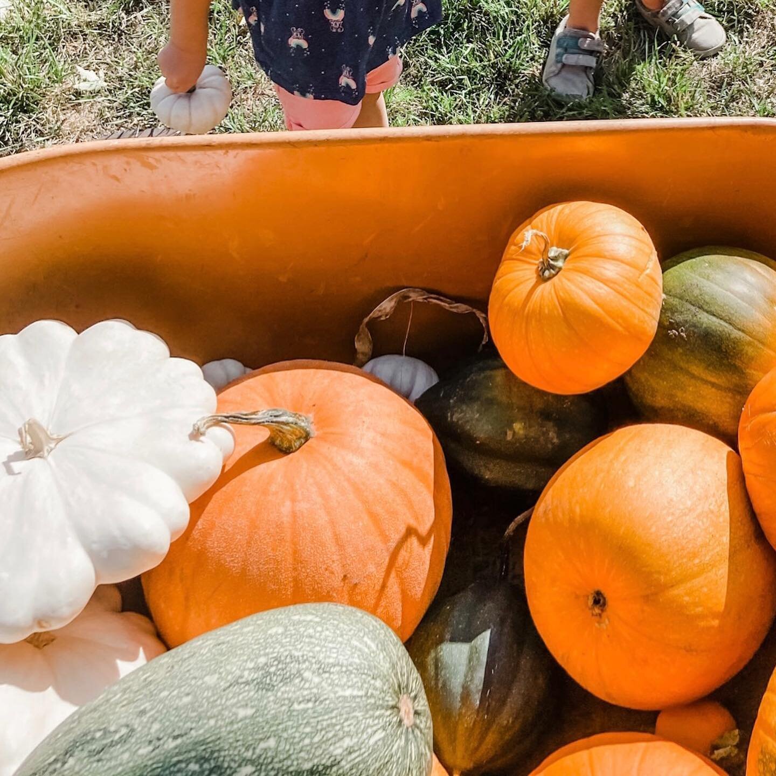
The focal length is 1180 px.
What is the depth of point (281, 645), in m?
0.828
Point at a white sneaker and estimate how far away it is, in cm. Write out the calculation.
Location: (573, 62)
Edges: (563, 99), (580, 29)
Size in pixels = sqrt((580 - 563)^2 + (99 - 29)^2) = 72 px
Actual size ≈ 9.2 cm
Depth = focal length * actual size / size in pixels = 1180 * 9.2 / 72 = 150.8 cm
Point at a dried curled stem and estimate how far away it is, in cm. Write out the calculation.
Location: (394, 303)
Edges: (359, 330), (481, 311)
Size in pixels = sqrt((481 - 359)^2 + (330 - 311)^2) = 123 px
Actual size ≈ 11.4 cm
Depth = focal length * actual size / size in pixels = 1180 * 11.4 / 123 = 109.4 cm
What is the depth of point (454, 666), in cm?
93.8
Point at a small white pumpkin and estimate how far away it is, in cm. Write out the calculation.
Location: (193, 102)
Edges: (154, 112), (231, 92)
Size in pixels = sqrt((231 - 154)^2 + (112 - 92)^2) = 80 px
Actual size ≈ 8.8 cm
Depth = focal length * actual size / size in pixels = 1180 * 8.8 / 80 = 129.8 cm
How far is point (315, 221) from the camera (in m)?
1.040
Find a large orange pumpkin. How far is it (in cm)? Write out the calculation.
Location: (313, 510)
Edges: (154, 619), (429, 430)
Size in pixels = sqrt((429 - 154)^2 + (619 - 430)^2) = 334 px
Actual size ≈ 26.3 cm
Depth = focal length * actual size / size in pixels = 1180 * 26.3 / 334 = 92.9 cm
